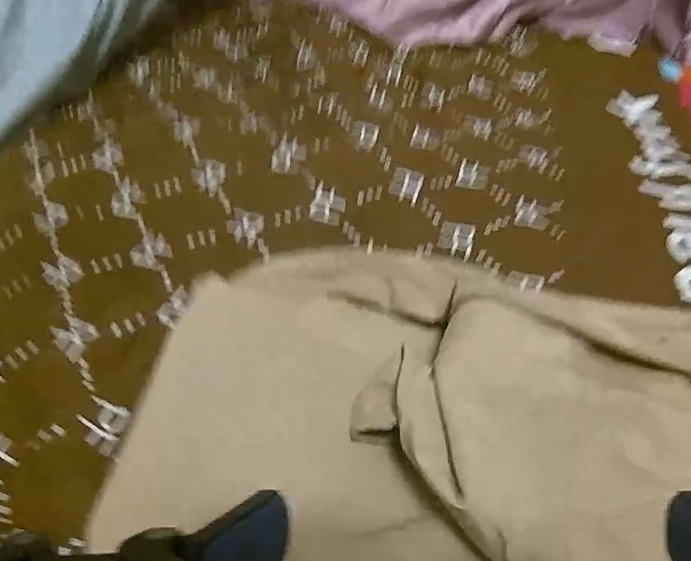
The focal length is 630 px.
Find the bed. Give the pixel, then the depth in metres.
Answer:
[51,269], 0.420 metres

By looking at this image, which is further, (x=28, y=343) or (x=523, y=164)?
(x=523, y=164)

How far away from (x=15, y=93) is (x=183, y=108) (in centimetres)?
18.0

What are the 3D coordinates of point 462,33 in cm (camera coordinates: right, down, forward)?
(14.6, -34.1, 79.8)

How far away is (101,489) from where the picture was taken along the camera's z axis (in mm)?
289

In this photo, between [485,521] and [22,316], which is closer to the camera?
[485,521]

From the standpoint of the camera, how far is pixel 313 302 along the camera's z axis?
1.296ft

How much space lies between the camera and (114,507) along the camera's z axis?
26.0 cm

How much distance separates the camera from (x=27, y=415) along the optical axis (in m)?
0.323

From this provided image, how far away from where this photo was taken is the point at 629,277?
0.456m

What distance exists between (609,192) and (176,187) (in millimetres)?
390

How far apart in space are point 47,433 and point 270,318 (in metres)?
0.151

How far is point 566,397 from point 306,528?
0.141 m

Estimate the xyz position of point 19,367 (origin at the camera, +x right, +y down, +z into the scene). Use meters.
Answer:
(-0.207, 0.047, 0.351)

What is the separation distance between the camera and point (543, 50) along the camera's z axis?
0.810m

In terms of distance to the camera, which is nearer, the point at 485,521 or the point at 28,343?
the point at 485,521

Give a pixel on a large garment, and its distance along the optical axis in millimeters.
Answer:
(556, 437), 273 millimeters

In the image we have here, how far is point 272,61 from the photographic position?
706 mm

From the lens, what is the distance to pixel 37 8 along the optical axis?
1.815ft
